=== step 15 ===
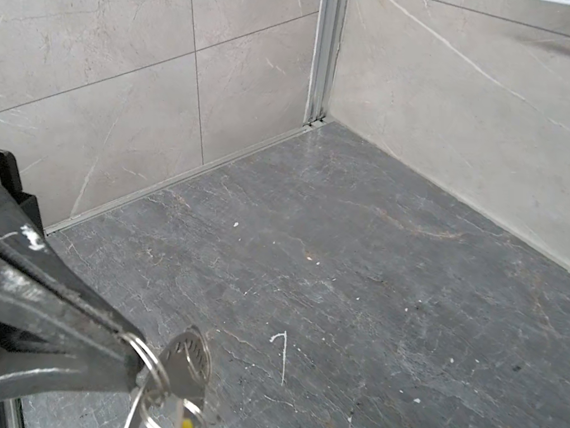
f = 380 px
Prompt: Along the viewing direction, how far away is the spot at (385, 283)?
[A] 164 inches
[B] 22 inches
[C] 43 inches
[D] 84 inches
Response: [B]

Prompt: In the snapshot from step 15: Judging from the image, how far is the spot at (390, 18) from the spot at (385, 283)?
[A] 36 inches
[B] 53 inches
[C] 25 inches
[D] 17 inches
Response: [D]

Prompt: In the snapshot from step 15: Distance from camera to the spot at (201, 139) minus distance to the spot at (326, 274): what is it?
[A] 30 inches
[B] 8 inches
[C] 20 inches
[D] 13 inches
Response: [B]

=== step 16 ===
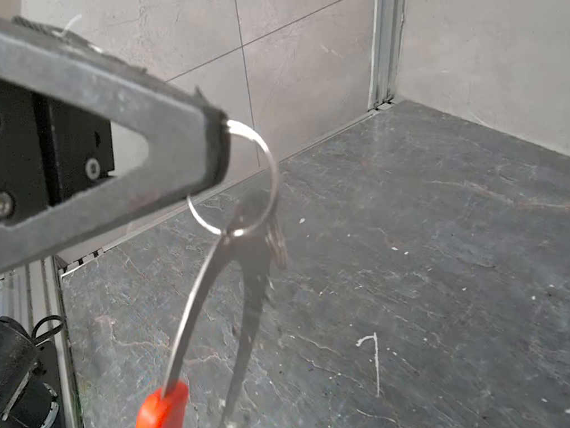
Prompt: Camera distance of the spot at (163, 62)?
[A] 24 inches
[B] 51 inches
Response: [A]

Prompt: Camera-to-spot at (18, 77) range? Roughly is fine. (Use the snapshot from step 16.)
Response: 3 inches

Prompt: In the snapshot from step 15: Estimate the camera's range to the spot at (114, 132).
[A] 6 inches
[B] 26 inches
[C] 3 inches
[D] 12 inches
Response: [B]

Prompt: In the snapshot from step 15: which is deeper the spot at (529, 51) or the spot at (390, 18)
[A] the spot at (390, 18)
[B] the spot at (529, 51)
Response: [A]

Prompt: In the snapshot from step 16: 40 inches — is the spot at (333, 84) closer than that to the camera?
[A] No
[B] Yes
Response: [B]

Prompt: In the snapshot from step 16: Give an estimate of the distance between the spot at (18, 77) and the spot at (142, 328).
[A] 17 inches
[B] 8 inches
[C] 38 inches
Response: [A]

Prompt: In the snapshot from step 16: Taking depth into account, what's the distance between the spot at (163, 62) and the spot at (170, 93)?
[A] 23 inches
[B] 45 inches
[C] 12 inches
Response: [A]

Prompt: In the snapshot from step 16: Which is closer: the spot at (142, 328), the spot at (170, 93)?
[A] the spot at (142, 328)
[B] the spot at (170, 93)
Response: [B]

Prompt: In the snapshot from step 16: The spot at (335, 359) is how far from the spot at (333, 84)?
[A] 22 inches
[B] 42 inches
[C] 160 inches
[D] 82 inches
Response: [A]

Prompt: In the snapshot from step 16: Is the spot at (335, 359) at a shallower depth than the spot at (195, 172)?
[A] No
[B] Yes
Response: [A]

